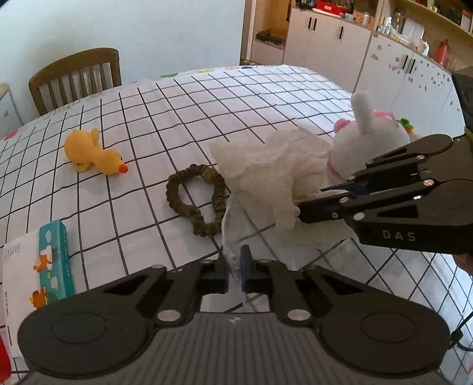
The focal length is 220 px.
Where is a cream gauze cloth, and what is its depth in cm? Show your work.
Position in the image: (278, 174)
Edge pixels: (226, 211), (336, 190)
Apparent span = sqrt((336 - 226)^2 + (211 - 190)^2) = 112 px
Real span: about 9.5 cm
Distance = focal length * real span / apparent span = 220 * 9.5 / 112 = 18.7 cm
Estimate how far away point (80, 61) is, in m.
0.625
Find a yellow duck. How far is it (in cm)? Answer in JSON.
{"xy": [82, 150], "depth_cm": 21.3}
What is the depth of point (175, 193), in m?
0.202
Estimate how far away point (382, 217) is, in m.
0.104
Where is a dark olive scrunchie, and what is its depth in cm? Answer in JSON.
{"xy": [202, 229], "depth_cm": 17.9}
